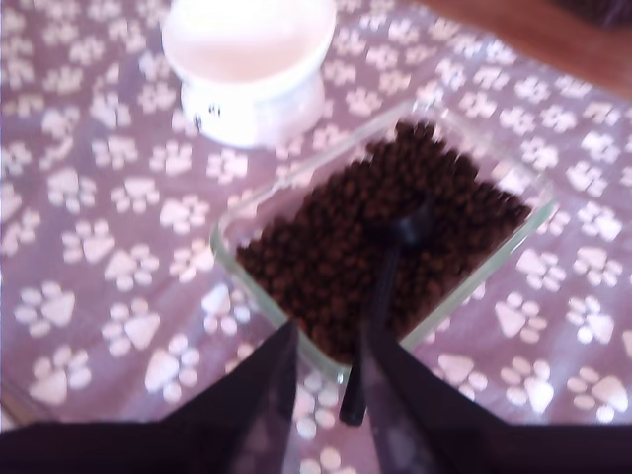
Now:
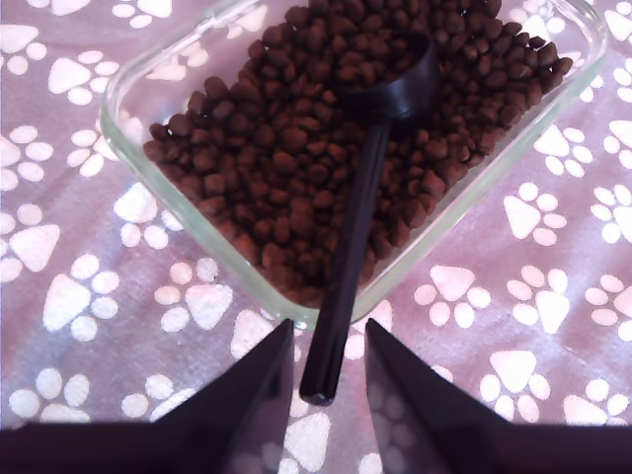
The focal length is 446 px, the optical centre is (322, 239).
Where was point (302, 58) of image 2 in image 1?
[339, 204]
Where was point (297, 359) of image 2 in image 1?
[332, 426]
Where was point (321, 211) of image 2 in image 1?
[352, 306]
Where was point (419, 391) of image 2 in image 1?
on the gripper
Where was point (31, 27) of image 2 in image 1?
[150, 179]
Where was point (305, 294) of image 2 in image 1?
[342, 357]
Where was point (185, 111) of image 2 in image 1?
[259, 237]
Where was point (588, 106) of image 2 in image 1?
[558, 236]
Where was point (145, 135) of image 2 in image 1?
[234, 252]
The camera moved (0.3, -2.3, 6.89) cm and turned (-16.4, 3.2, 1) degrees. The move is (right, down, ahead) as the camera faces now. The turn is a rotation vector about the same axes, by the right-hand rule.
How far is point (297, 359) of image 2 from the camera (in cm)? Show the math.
In image 1: (332, 426)
Lens distortion: small
Without the rotation = (332, 426) rotated by (16.4, -3.2, -1) degrees = (309, 289)
Parallax in y = 289 − 359 = -70 px
Pixels from centre = 289 − 239 = 50 px
Depth = (focal length × move down − pixels from centre × move ahead) ÷ parallax = (446 × (-2.3) − 50 × 6.89) ÷ (-70) = (-1025.8 − 344.5) ÷ (-70) = -1370.3 ÷ (-70) = 19.6 cm
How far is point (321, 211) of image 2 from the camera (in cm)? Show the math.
In image 1: (352, 306)
Lens distortion: small
Without the rotation = (352, 306) rotated by (16.4, -3.2, -1) degrees = (327, 177)
Parallax in y = 177 − 211 = -34 px
Pixels from centre = 177 − 239 = -62 px
Depth = (focal length × move down − pixels from centre × move ahead) ÷ parallax = (446 × (-2.3) − (-62) × 6.89) ÷ (-34) = (-1025.8 − (-427.18)) ÷ (-34) = -598.62 ÷ (-34) = 17.6 cm
